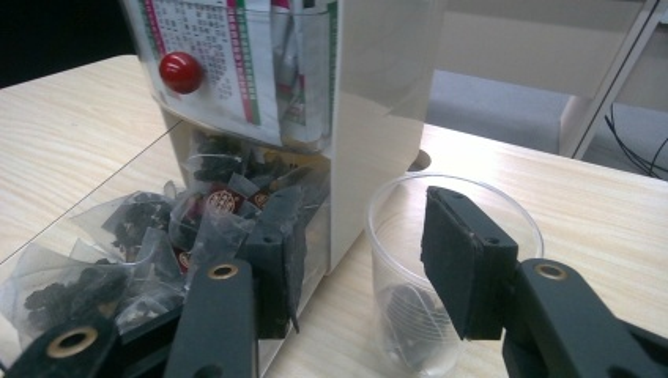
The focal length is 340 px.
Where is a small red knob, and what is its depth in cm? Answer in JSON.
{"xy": [181, 74], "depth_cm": 14.2}
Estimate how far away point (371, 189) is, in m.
0.223
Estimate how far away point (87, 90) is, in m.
0.463
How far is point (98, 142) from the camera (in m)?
0.360
